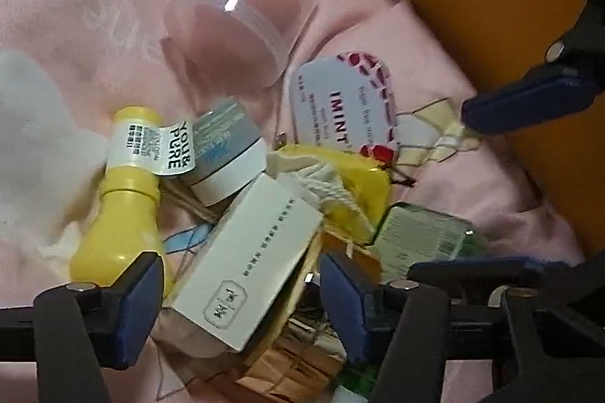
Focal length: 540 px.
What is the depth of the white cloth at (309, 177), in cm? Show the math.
True size: about 4.4 cm
Edges: (270, 153), (361, 210)
Size in the image = sqrt((361 - 270)^2 + (210 - 153)^2) = 107 px
Depth = focal length * true size / size in the image = 540 * 4.4 / 107 = 22.2 cm
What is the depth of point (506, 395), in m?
0.060
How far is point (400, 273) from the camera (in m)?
0.204
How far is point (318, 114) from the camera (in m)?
0.251
